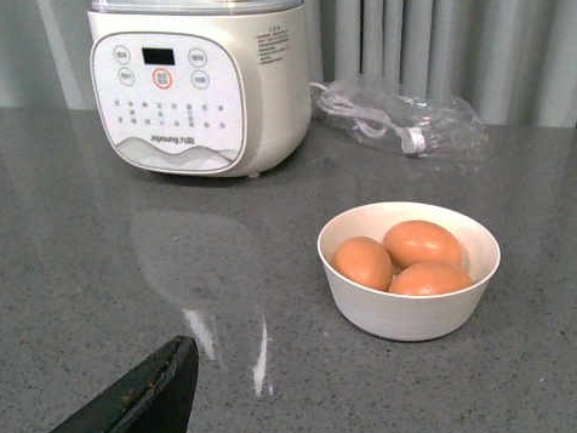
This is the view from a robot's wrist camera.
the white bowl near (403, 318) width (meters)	0.105
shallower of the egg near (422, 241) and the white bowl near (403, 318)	white bowl
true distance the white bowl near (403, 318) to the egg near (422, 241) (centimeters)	7.0
